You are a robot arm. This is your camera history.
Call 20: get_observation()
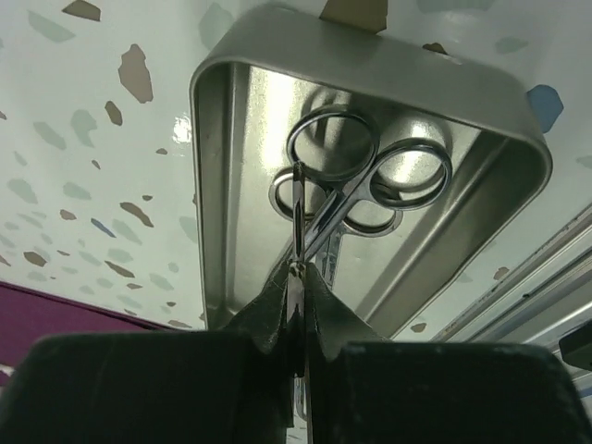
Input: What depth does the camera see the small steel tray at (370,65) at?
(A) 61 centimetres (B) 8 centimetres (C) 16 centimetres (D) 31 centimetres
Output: B
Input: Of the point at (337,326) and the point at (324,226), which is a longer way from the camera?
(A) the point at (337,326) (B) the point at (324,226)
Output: B
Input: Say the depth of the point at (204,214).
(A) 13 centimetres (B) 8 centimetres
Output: A
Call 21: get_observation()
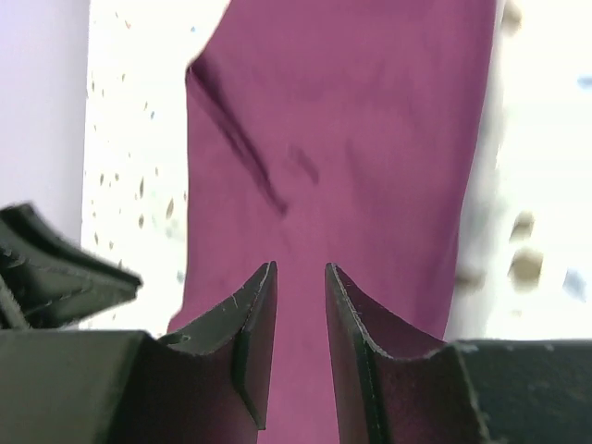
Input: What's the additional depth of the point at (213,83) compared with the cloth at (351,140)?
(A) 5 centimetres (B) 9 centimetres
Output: B
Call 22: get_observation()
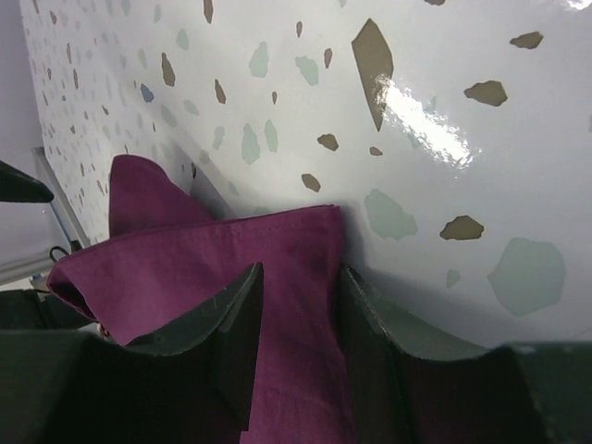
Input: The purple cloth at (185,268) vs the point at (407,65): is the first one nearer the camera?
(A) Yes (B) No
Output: B
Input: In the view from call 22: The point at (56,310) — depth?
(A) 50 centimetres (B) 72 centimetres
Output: A
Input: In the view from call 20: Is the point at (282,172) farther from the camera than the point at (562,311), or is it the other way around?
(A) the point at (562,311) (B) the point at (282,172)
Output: A
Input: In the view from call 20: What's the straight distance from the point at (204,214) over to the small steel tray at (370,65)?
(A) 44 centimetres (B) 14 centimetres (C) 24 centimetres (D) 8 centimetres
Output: D
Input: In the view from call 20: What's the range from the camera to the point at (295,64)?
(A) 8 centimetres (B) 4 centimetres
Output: A
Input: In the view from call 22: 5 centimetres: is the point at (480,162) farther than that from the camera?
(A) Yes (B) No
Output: A
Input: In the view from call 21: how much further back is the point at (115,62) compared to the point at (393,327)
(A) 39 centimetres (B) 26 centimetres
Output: A
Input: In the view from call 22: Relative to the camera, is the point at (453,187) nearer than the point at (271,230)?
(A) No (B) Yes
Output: B
